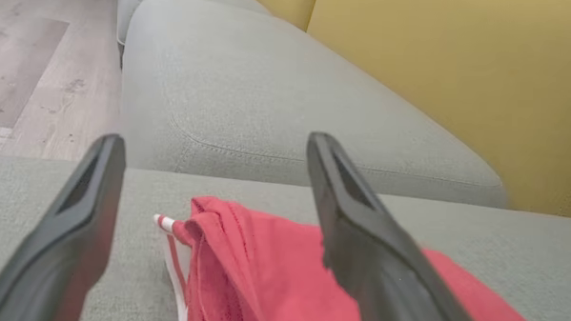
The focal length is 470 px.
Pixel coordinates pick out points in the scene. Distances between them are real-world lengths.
Measure the straight-line distance from the spot at (30, 266) to the spot at (87, 48). Reply in plain English. The distance from the spot at (30, 266) to the spot at (87, 48) is 1.946 m.
Measure the straight-line distance from the spot at (290, 281) to the spot at (72, 150). Reply in plain English. The distance from the spot at (290, 281) to the spot at (72, 150) is 0.975 m.
Measure the straight-line distance from the spot at (479, 62) to the spot at (207, 41). Reply in plain English. The distance from the spot at (479, 62) to the spot at (207, 41) is 0.528 m.
Of the two, the spot at (479, 62) and the spot at (30, 266), which one is farther back? Reply in plain English. As for the spot at (479, 62) and the spot at (30, 266), the farther away is the spot at (479, 62).
whats closer to the camera the spot at (72, 150) or the spot at (87, 48)
Reply in plain English. Measured from the camera, the closer of the spot at (72, 150) and the spot at (87, 48) is the spot at (72, 150).
What's the camera depth reading for the spot at (207, 41)? Reply in plain English. The spot at (207, 41) is at a depth of 0.931 m.
From this vantage point, how far off is the spot at (290, 281)? Reply in plain English. In camera coordinates, the spot at (290, 281) has a depth of 0.242 m.
